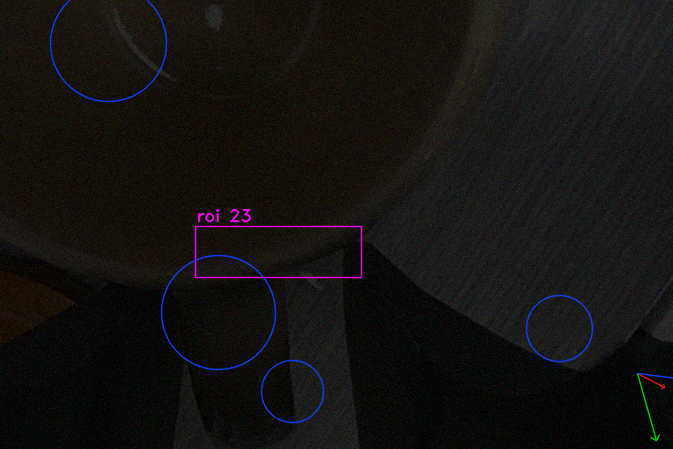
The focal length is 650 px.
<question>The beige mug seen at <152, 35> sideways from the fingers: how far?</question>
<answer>0.028 m left</answer>
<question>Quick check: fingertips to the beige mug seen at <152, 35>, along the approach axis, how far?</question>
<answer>approximately 0.045 m</answer>
